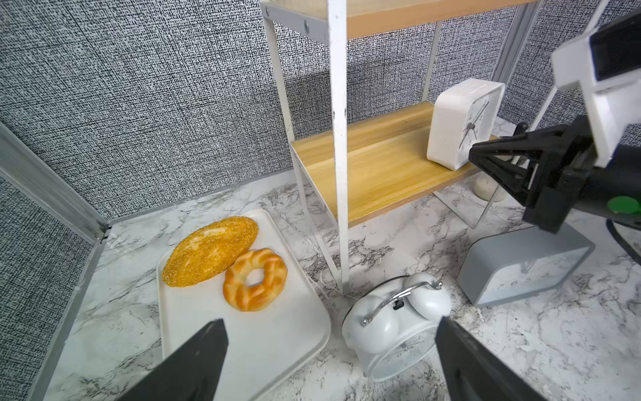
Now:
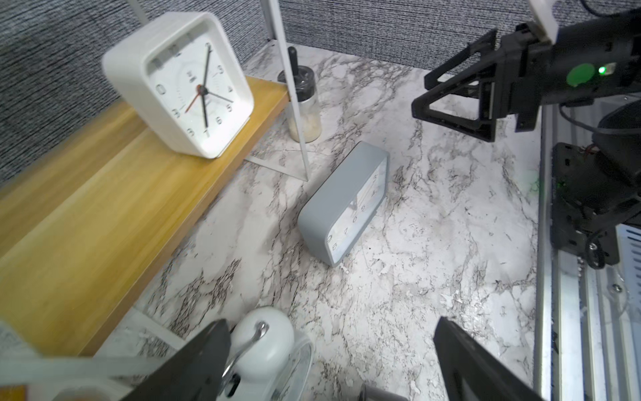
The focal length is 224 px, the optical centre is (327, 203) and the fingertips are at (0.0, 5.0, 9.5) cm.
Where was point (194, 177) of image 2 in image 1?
[427, 173]
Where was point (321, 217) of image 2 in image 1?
[492, 256]
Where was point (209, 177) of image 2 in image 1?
[436, 179]
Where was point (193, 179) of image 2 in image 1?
[427, 174]
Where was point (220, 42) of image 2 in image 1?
[494, 102]
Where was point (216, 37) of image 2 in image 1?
[494, 98]
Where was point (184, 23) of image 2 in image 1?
[488, 87]
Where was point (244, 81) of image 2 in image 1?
[491, 131]
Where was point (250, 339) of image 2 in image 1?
[429, 284]
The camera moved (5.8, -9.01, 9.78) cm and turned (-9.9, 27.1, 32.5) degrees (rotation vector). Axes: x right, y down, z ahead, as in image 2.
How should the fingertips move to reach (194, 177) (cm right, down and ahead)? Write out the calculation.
Same point in image 1: (427, 173)
Lens distortion: small
Corrected for the turn = (427, 173) rotated by (9.9, -27.1, -32.5) degrees = (281, 117)
Disparity in x = 281 - 194 = 87 px
Pixels from centre = 281 - 327 = -46 px
Depth = (focal length * move right - pixels from centre * move ahead) / disparity = (224 * 5.8 - (-46) * 9.78) / 87 = (1299.2 - (-449.88)) / 87 = 1749.08 / 87 = 20.1 cm
Right of the camera = (x - centre x) * depth / focal length = (194 - 327) * 20.1 / 224 = -11.9 cm
Down from the camera = (y - centre y) * depth / focal length = (177 - 203) * 20.1 / 224 = -2.3 cm
Offset = (right, down, depth) - fingertips = (-11.9, -2.3, 20.1) - (0.0, 5.0, 9.5) = (-11.9, -7.3, 10.6) cm
Would the fingertips close on that exact spot? no
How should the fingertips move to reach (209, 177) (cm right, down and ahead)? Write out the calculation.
Same point in image 1: (436, 179)
Lens distortion: small
Corrected for the turn = (436, 179) rotated by (9.9, -27.1, -32.5) degrees = (291, 119)
Disparity in x = 291 - 209 = 82 px
Pixels from centre = 291 - 327 = -36 px
Depth = (focal length * move right - pixels from centre * move ahead) / disparity = (224 * 5.8 - (-36) * 9.78) / 82 = (1299.2 - (-352.08)) / 82 = 1651.28 / 82 = 20.1 cm
Right of the camera = (x - centre x) * depth / focal length = (209 - 327) * 20.1 / 224 = -10.6 cm
Down from the camera = (y - centre y) * depth / focal length = (177 - 203) * 20.1 / 224 = -2.3 cm
Offset = (right, down, depth) - fingertips = (-10.6, -2.3, 20.1) - (0.0, 5.0, 9.5) = (-10.6, -7.3, 10.6) cm
Would the fingertips close on that exact spot? no
